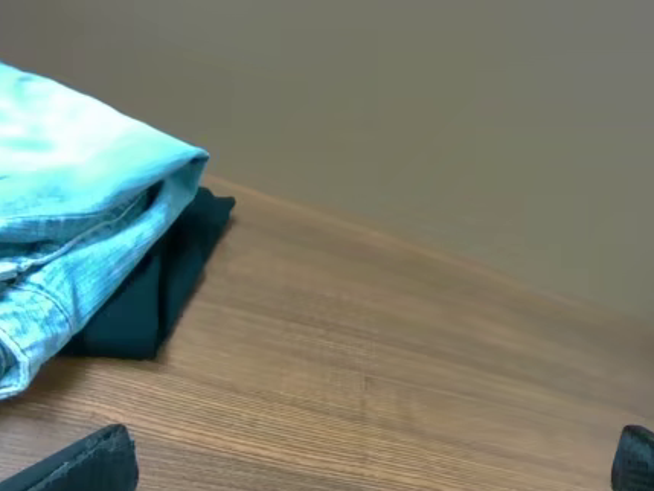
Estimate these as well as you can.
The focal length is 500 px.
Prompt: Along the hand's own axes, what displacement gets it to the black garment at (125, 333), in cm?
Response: Move 15.8 cm left, 9.6 cm down and 19.0 cm forward.

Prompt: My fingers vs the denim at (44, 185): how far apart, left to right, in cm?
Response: My estimate is 21.5 cm left.

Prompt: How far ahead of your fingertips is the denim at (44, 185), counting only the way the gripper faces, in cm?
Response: 23.8 cm along the approach axis.

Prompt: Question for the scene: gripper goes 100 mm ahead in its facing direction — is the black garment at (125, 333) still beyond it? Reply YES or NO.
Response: YES

